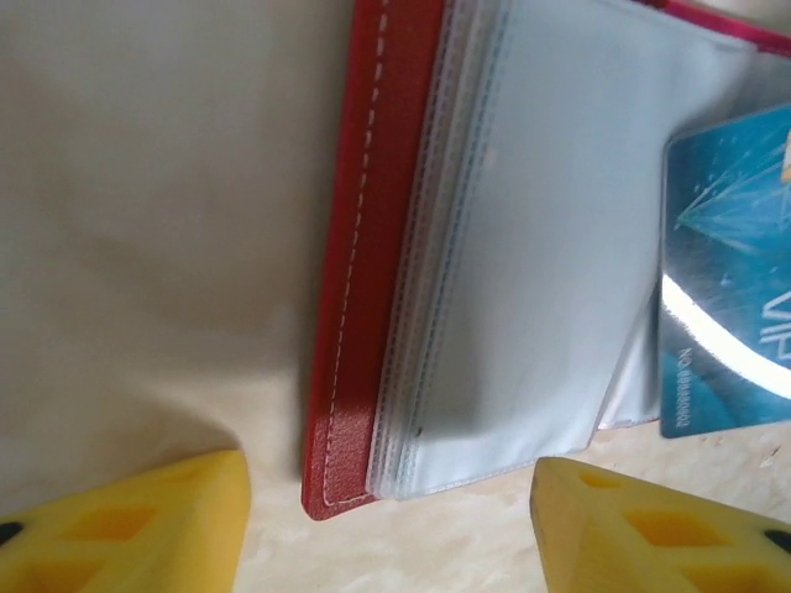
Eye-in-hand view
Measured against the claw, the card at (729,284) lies right.
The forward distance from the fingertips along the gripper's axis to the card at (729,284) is 3.1 cm.
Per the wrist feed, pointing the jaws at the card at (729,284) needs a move up.
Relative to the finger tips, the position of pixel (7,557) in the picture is lower.
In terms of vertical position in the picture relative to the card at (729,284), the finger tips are further down.
